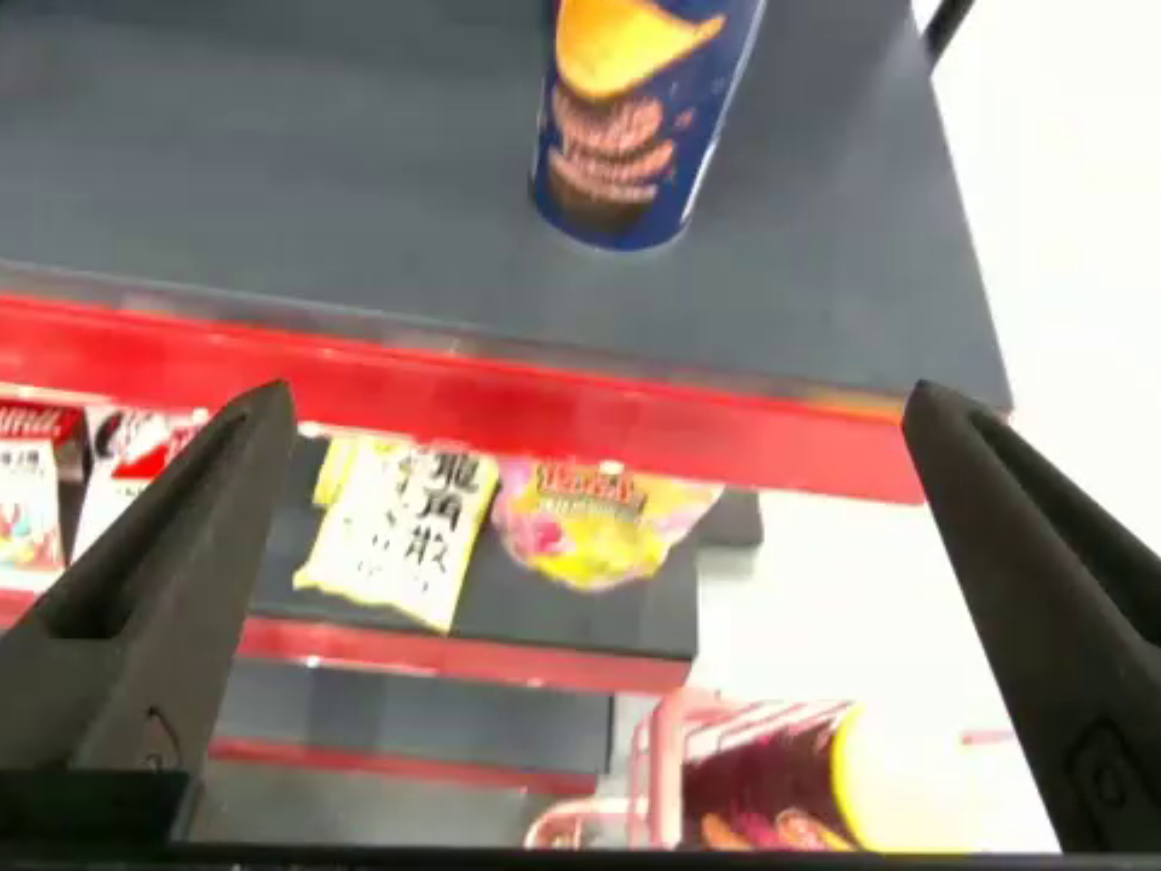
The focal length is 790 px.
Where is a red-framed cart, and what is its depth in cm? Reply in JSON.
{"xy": [663, 727], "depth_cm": 41.9}
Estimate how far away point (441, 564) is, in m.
0.643
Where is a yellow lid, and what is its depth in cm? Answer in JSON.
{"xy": [896, 785], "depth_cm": 32.1}
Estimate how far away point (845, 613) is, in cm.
122.1
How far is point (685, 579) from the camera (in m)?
0.673
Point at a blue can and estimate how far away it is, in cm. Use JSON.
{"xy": [634, 110], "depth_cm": 24.3}
